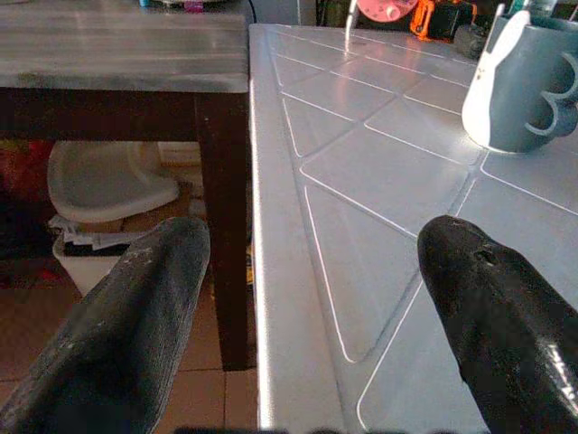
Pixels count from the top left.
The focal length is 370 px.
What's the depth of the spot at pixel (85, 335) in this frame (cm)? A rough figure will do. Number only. 6
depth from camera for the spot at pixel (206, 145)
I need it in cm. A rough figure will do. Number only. 45
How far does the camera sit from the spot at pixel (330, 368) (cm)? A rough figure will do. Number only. 14
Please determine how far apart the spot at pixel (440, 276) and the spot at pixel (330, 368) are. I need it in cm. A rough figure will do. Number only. 7
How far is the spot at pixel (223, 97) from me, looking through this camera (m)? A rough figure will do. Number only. 0.40
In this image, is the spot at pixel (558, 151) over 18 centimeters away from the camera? Yes.
